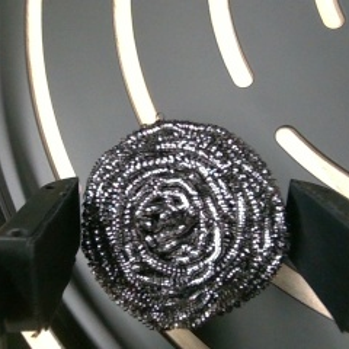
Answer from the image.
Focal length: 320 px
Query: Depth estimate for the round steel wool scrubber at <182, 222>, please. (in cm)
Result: approx. 7.3 centimetres
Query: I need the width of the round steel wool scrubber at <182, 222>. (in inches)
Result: approx. 2.0 inches
